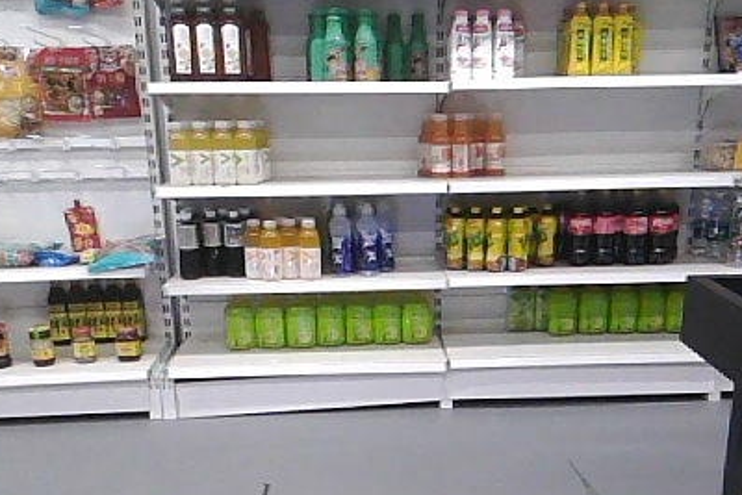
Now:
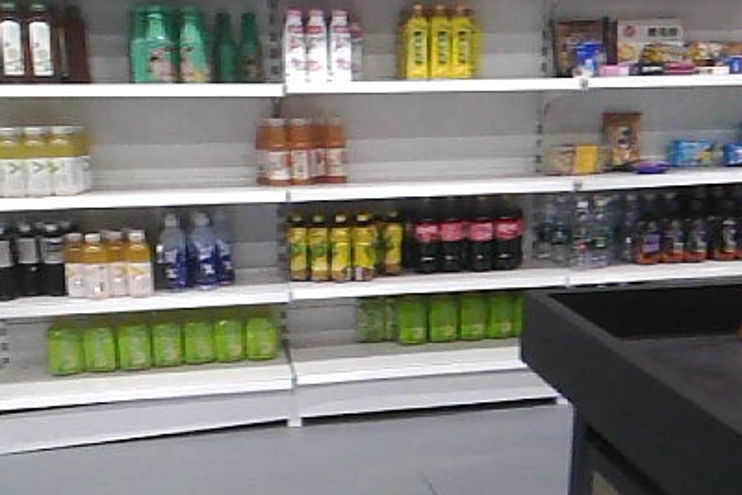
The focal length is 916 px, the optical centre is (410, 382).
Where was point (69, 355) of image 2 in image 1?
[244, 331]
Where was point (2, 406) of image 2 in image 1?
[186, 375]
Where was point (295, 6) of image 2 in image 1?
[463, 6]
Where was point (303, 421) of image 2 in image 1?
[454, 403]
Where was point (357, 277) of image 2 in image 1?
[510, 267]
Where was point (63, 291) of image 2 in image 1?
[242, 273]
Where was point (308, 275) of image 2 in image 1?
[464, 264]
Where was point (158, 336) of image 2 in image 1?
[323, 317]
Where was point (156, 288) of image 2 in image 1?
[324, 272]
